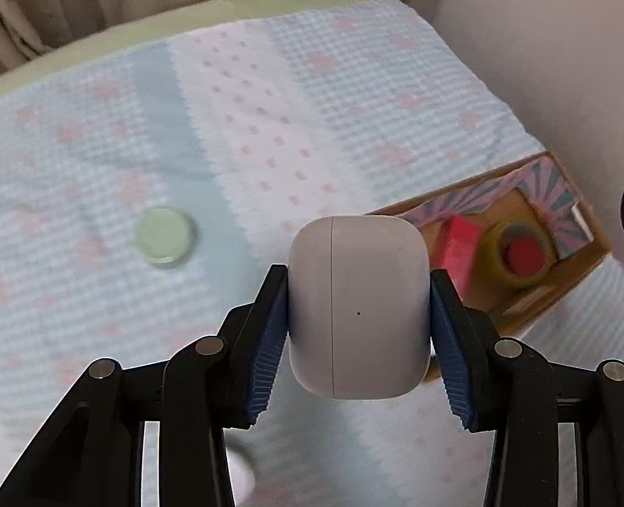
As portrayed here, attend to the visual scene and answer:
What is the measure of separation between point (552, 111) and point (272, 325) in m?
0.761

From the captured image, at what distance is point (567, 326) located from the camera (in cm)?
41.9

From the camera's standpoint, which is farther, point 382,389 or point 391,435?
point 391,435

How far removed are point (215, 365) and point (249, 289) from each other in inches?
13.58

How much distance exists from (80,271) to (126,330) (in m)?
0.095

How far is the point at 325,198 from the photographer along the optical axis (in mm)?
463

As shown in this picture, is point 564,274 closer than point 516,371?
No

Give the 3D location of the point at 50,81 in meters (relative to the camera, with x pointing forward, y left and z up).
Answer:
(0.471, 0.460, 0.260)

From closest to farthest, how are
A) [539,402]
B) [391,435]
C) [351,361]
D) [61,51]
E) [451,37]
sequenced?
[539,402] → [351,361] → [391,435] → [61,51] → [451,37]

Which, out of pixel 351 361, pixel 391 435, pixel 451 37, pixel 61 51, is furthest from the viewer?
pixel 451 37

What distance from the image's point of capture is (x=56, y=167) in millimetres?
429

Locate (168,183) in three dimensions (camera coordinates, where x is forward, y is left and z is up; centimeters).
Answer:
(44.5, 18.4, 8.3)

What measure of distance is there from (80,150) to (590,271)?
2.238ft

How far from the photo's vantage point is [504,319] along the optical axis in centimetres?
35.3

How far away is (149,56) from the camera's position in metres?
0.506

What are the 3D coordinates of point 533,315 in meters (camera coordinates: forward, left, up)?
(0.332, -0.222, -0.072)

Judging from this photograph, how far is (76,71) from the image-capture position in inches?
19.01

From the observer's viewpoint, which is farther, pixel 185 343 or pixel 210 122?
pixel 210 122

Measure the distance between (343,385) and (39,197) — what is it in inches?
19.96

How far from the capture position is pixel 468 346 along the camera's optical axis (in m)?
0.077

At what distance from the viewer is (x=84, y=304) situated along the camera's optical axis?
38.3 cm

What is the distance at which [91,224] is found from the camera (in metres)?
0.415

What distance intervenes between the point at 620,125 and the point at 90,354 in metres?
0.877
